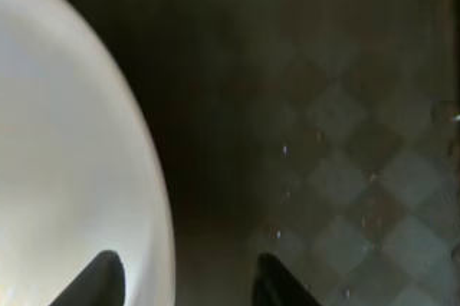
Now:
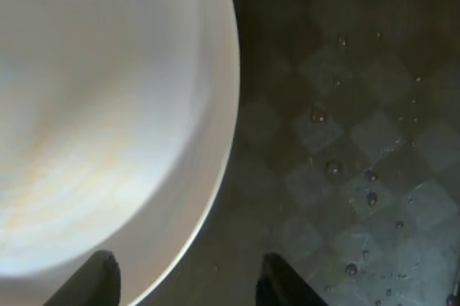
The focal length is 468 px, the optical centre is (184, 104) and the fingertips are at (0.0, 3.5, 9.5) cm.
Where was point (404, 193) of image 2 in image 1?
out of view
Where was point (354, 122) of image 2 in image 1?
[314, 234]
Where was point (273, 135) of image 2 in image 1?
[231, 259]
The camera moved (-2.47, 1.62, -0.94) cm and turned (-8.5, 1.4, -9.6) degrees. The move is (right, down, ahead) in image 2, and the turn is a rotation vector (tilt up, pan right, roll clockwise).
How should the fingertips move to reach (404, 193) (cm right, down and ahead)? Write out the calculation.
In image 1: out of view, so can't triangulate
Depth ≈ 14.3 cm
Right of the camera = (x − centre x) × depth ÷ focal length = (404 − 184) × 14.3 ÷ 468 = 6.7 cm
Down from the camera = (y − centre y) × depth ÷ focal length = (193 − 104) × 14.3 ÷ 468 = 2.7 cm
Offset = (right, down, depth) − fingertips = (6.7, 2.7, 14.3) − (0.0, 3.5, 9.5) = (6.7, -0.8, 4.8) cm
Between the fingers? no
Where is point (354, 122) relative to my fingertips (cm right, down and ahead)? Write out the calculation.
In image 1: (314, 234)
Lens distortion: small
Without the rotation = (314, 234) rotated by (8.5, -1.4, 9.6) degrees = (281, 179)
Parallax in x = 281 − 354 = -73 px
Pixels from centre = 281 − 184 = 97 px
Depth = (focal length × move right − pixels from centre × move ahead) ÷ parallax = (468 × (-2.47) − 97 × (-0.94)) ÷ (-73) = (-1155.96 − (-91.18)) ÷ (-73) = -1064.78 ÷ (-73) = 14.6 cm
Right of the camera = (x − centre x) × depth ÷ focal length = (354 − 184) × 14.6 ÷ 468 = 5.3 cm
Down from the camera = (y − centre y) × depth ÷ focal length = (122 − 104) × 14.6 ÷ 468 = 0.6 cm
Offset = (right, down, depth) − fingertips = (5.3, 0.6, 14.6) − (0.0, 3.5, 9.5) = (5.3, -2.9, 5.1) cm
Between the fingers? no
